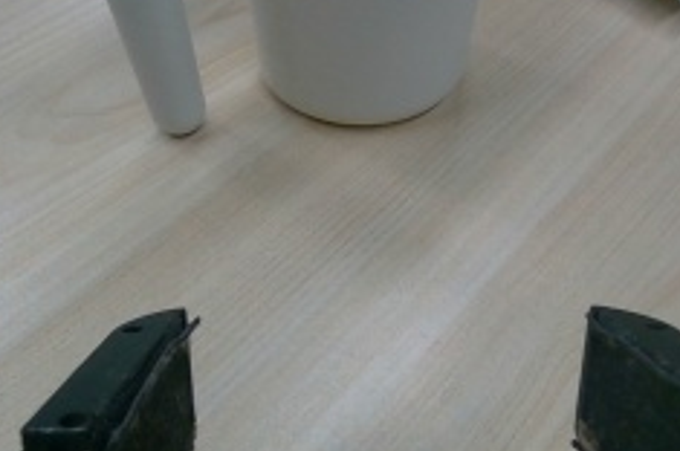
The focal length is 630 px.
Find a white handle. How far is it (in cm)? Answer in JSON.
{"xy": [175, 88], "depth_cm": 18.6}
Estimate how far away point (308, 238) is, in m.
0.18
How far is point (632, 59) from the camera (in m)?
0.22
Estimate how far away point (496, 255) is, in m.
0.17
